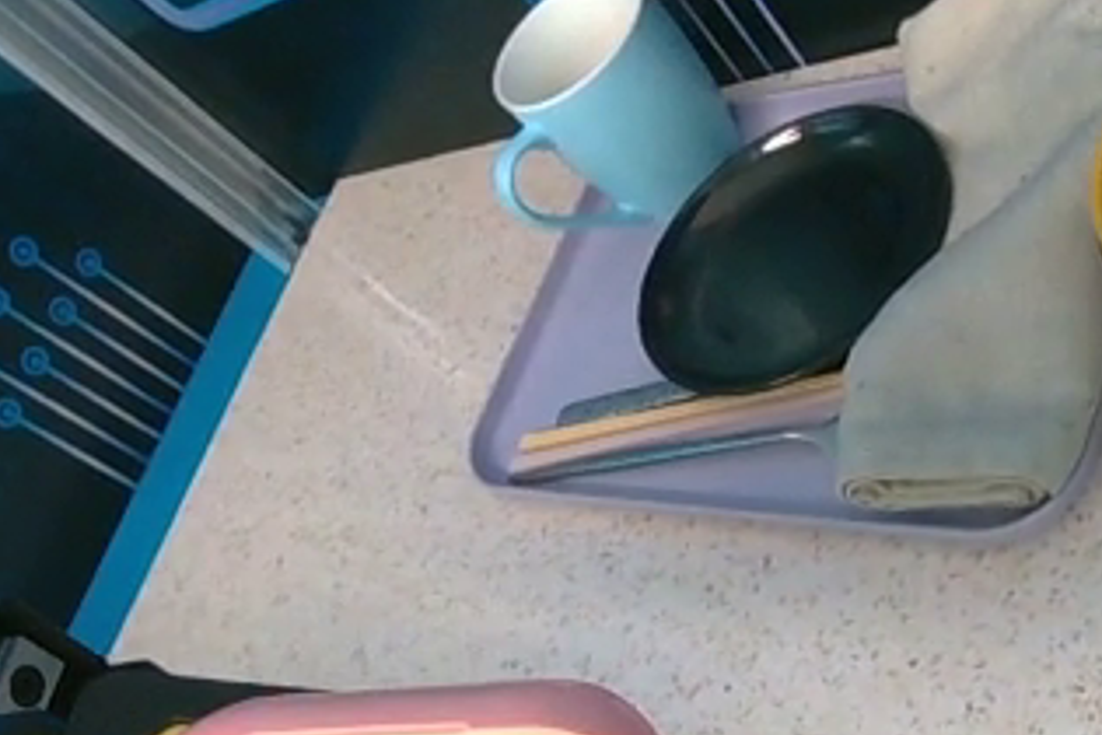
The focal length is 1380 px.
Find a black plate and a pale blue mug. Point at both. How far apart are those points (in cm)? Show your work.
Black plate: pixel (795, 243), depth: about 58.9 cm
Pale blue mug: pixel (603, 78), depth: about 58.8 cm
Difference across the image: about 10.9 cm
Depth difference = 58.9 - 58.8 = 0.1 cm
Straight-line distance = sqrt(difference across the image^2 + depth difference^2) = sqrt(10.9^2 + 0.1^2) = 10.9 cm
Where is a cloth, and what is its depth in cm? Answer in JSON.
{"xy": [974, 376], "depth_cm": 47.1}
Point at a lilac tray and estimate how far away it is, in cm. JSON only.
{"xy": [578, 348], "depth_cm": 65.8}
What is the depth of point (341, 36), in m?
0.785
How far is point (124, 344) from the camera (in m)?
0.887
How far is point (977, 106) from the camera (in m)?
0.552
